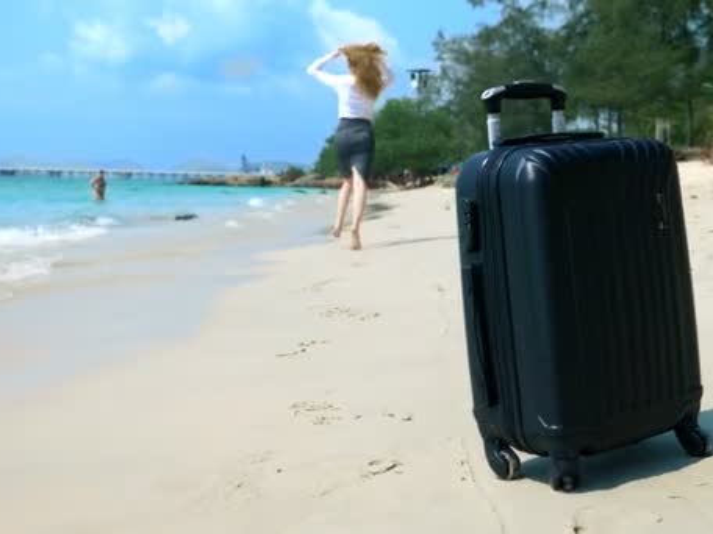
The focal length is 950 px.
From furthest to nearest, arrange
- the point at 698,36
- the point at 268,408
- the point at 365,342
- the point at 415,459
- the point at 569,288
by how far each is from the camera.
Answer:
the point at 698,36 → the point at 365,342 → the point at 268,408 → the point at 415,459 → the point at 569,288

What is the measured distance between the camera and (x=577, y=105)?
1798 inches

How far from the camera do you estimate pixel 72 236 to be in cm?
1286

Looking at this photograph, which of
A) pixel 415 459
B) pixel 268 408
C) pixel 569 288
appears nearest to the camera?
pixel 569 288

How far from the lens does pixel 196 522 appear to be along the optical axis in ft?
6.60

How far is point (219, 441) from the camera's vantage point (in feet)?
8.55

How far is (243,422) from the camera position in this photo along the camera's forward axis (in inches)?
109

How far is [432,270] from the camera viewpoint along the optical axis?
19.3 feet

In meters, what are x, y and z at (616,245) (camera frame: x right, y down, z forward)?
(0.54, -0.04, 1.97)

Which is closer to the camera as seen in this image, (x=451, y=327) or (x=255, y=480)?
(x=255, y=480)

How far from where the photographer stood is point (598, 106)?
42355mm

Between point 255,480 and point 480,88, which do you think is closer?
point 255,480

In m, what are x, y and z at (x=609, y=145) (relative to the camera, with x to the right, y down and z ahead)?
(0.53, -0.25, 1.98)

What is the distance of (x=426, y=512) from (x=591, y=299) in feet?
1.82

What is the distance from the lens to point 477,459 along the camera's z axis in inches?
88.0

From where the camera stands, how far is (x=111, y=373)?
11.9ft

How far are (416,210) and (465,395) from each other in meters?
14.2

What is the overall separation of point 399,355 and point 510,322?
1548mm

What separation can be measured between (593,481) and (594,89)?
128ft

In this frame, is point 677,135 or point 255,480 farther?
point 677,135

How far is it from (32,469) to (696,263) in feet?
12.7

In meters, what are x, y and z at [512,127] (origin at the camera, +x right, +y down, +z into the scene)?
(8.06, -7.25, 48.94)

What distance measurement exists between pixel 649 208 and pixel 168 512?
4.08 feet
